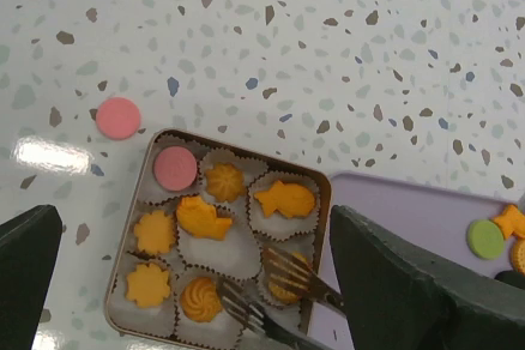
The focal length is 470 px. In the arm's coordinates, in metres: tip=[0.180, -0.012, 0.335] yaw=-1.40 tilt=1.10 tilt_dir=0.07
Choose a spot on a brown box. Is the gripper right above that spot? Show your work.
Brown box: pixel (127, 247)
Spot straight below the gripper: (139, 241)
Offset right in the picture ≈ -0.011 m
Offset up in the picture ≈ -0.004 m
Picture right, in the arm's axes = (cos(yaw), sin(yaw)) = (cos(-1.40), sin(-1.40)) = (0.170, -0.985)
Picture up, in the arm's axes = (-sin(yaw), cos(yaw)) = (0.985, 0.170)
Move = offset right * picture right + offset up * picture up = -0.011 * (0.170, -0.985) + (-0.004) * (0.985, 0.170) = (-0.006, 0.010) m
Goal = tip + move = (0.180, -0.012) + (-0.006, 0.010) = (0.174, -0.002) m
Length of the move = sqrt((-0.006)^2 + 0.010^2) = 0.012 m
Lined up (within 0.02 m)? 0.012 < 0.02, so yes
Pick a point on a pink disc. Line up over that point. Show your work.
Pink disc: pixel (176, 167)
Spot straight below the gripper: (139, 241)
Offset right in the picture ≈ 0.033 m
Offset up in the picture ≈ 0.072 m
Picture right, in the arm's axes = (cos(yaw), sin(yaw)) = (cos(-1.40), sin(-1.40)) = (0.170, -0.985)
Picture up, in the arm's axes = (-sin(yaw), cos(yaw)) = (0.985, 0.170)
Move = offset right * picture right + offset up * picture up = 0.033 * (0.170, -0.985) + 0.072 * (0.985, 0.170) = (0.077, -0.020) m
Goal = tip + move = (0.180, -0.012) + (0.077, -0.020) = (0.257, -0.032) m
Length of the move = sqrt(0.077^2 + (-0.020)^2) = 0.080 m
Lined up before the move (within 0.02 m)? 0.080 >= 0.02, so no
